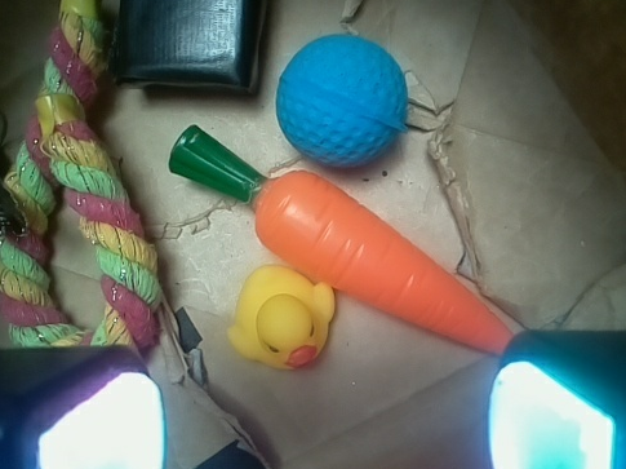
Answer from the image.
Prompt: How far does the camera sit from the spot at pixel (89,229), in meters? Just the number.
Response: 0.128

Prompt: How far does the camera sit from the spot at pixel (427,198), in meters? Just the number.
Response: 0.147

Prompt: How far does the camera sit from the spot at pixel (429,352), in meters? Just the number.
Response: 0.143

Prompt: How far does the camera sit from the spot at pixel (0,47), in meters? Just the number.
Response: 0.141

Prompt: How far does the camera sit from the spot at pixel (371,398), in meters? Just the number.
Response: 0.143

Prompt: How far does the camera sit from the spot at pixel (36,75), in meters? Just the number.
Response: 0.150

